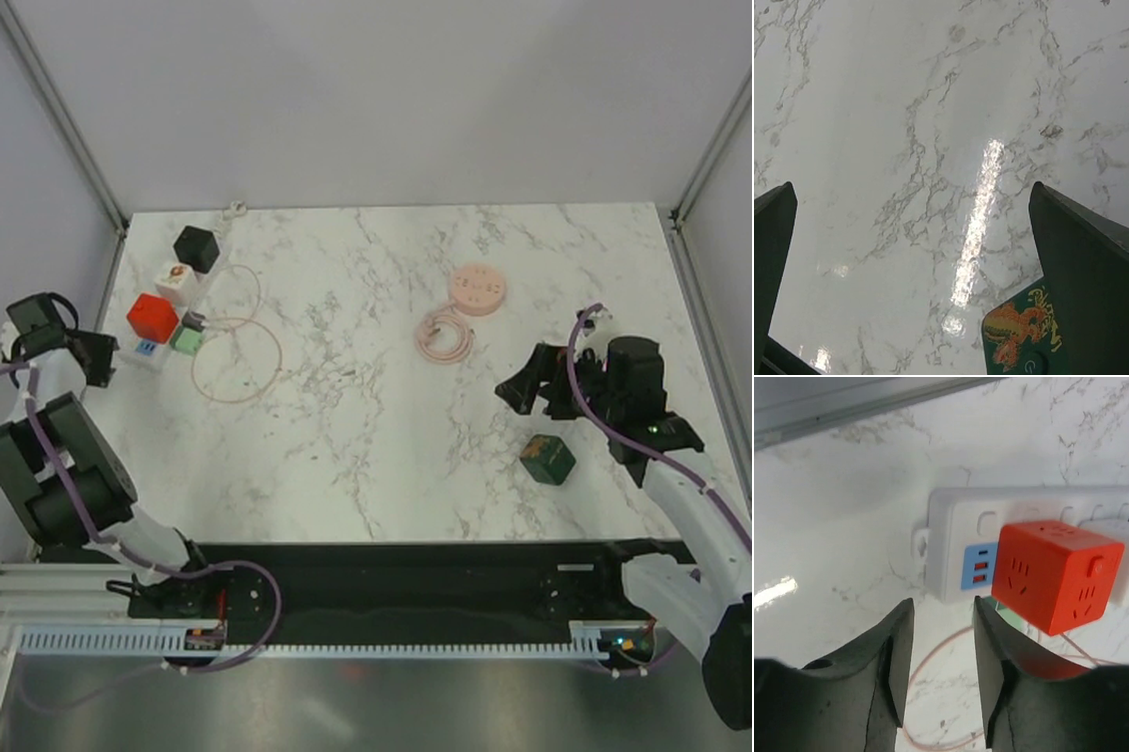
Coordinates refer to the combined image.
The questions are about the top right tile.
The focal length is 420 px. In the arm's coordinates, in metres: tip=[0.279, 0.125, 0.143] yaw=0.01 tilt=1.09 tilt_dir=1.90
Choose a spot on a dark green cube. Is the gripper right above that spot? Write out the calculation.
Dark green cube: pixel (1031, 351)
Spot straight below the gripper: (1020, 195)
Error right in the image: about 0.021 m
Error up in the image: about -0.070 m
Image right, in the arm's axes = (cos(yaw), sin(yaw)) = (cos(0.01), sin(0.01)) = (1.000, 0.010)
Image up, in the arm's axes = (-sin(yaw), cos(yaw)) = (-0.010, 1.000)
Move = error right * image right + error up * image up = 0.021 * (1.000, 0.010) + (-0.070) * (-0.010, 1.000) = (0.022, -0.070) m
Goal = tip + move = (0.279, 0.125) + (0.022, -0.070) = (0.301, 0.055) m
Distance to move = sqrt(0.022^2 + (-0.070)^2) = 0.073 m
Lined up (within 0.02 m)? 0.073 >= 0.02, so no
